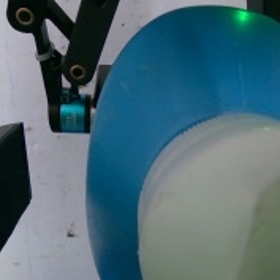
Is point [90, 73] nearer to the point the photo was taken from than point [80, 170]? Yes or no?

yes

Distance of point [15, 269] from camera < 200 mm? Yes or no?

no

Distance of point [78, 141] from the lens?

308 mm

Find the real distance, not the image one, between point [46, 196] and point [75, 198].

26 mm

What's the depth to point [46, 196]?

314 mm

